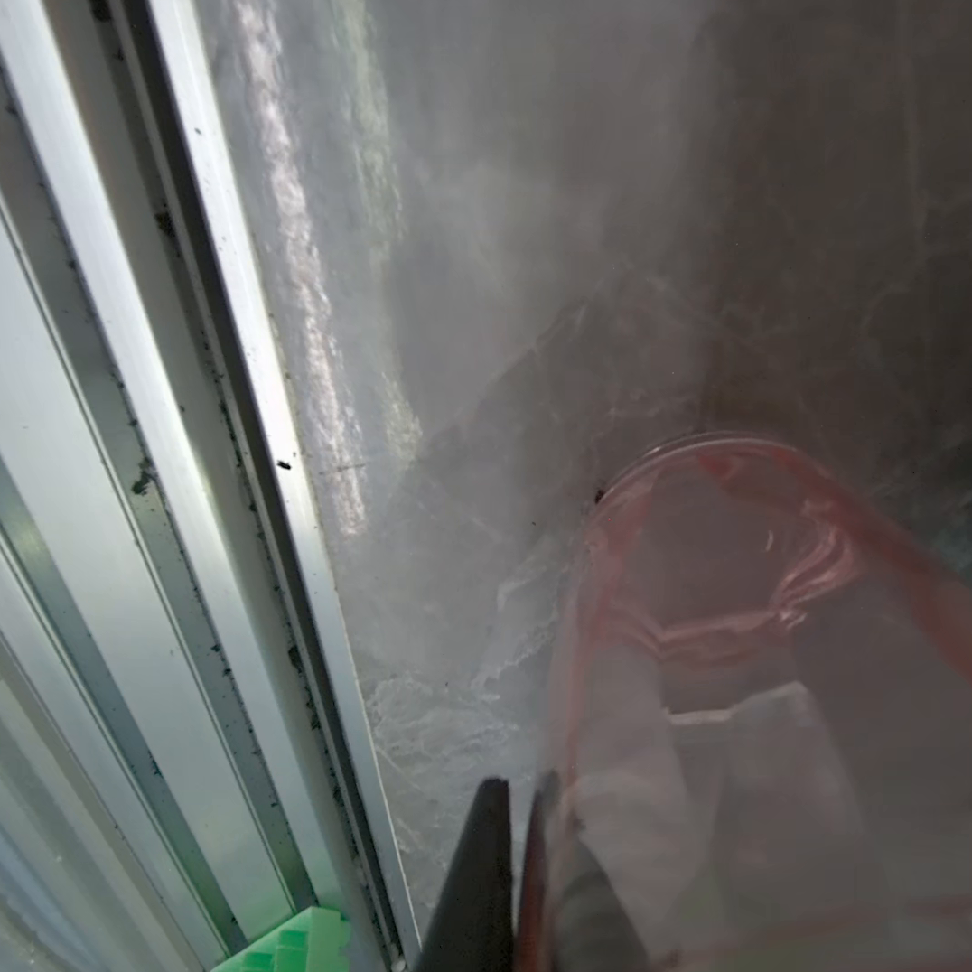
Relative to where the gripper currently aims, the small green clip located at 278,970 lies 86 mm left and 143 mm down.
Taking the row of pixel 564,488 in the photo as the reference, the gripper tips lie below it.
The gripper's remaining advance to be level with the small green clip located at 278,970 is 48 mm.
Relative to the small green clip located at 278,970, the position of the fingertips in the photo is higher.
